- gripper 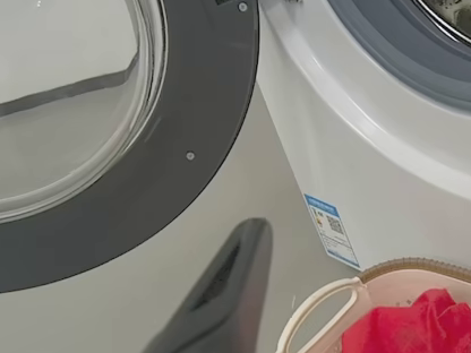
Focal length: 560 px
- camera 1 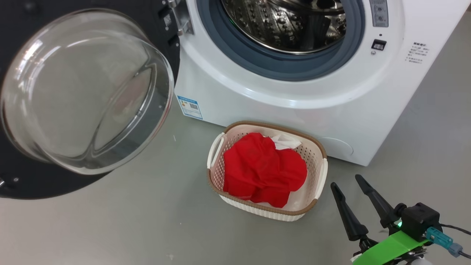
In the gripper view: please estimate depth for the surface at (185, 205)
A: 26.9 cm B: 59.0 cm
B
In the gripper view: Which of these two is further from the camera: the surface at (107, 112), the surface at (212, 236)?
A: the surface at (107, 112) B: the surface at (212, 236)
B
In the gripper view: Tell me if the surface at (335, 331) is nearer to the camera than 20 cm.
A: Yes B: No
B
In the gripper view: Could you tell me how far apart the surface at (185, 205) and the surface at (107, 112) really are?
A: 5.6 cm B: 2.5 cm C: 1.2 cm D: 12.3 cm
D
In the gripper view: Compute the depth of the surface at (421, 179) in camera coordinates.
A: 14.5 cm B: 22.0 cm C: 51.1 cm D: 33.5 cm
C
